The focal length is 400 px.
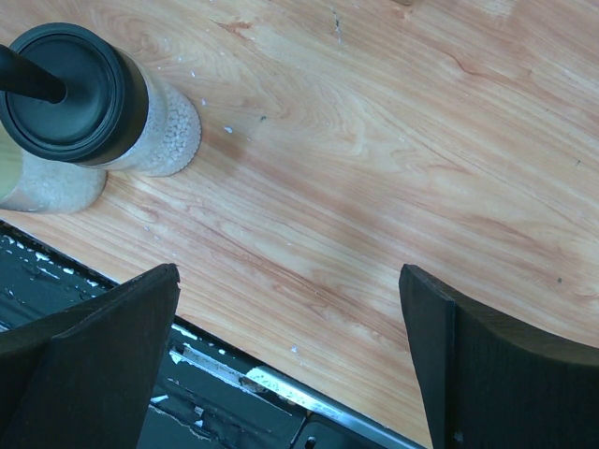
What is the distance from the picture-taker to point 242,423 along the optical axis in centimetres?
29.7

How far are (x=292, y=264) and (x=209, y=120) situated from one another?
4.64 inches

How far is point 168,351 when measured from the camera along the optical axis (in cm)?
29.9

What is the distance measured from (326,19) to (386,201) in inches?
5.21

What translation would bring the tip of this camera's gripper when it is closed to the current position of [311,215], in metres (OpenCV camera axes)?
(0.013, -0.025, 0.135)

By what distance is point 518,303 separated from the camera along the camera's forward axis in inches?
10.93

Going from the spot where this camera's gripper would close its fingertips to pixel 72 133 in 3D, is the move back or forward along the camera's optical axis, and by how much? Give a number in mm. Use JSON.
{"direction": "forward", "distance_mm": 30}

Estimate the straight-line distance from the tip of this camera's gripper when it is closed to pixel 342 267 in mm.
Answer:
140

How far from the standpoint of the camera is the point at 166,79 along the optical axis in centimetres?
28.5

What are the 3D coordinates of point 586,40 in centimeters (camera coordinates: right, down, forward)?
(19.2, -12.3, 26.4)

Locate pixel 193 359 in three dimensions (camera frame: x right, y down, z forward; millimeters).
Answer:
(-78, 100, 299)

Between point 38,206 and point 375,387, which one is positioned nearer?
point 38,206

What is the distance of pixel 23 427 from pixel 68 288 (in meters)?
0.263

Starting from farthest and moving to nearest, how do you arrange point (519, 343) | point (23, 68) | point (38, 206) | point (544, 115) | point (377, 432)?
point (377, 432), point (544, 115), point (38, 206), point (23, 68), point (519, 343)

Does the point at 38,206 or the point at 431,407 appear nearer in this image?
the point at 431,407

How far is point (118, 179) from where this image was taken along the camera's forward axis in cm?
29.2

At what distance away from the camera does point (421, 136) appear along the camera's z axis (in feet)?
0.903

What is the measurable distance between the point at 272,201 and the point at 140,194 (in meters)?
0.096

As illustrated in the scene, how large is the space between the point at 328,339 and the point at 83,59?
22.4cm

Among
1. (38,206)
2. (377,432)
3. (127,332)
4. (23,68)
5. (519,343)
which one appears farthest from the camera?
(377,432)

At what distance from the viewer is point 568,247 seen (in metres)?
0.273

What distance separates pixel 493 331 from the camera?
8.3cm

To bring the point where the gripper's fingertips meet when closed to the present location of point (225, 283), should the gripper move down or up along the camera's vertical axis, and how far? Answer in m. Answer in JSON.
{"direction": "down", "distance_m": 0.024}

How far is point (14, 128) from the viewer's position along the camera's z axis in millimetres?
182

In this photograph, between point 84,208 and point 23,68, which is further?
point 84,208

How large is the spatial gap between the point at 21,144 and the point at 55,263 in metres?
0.147

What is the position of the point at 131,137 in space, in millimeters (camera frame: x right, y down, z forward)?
(-81, -42, 194)
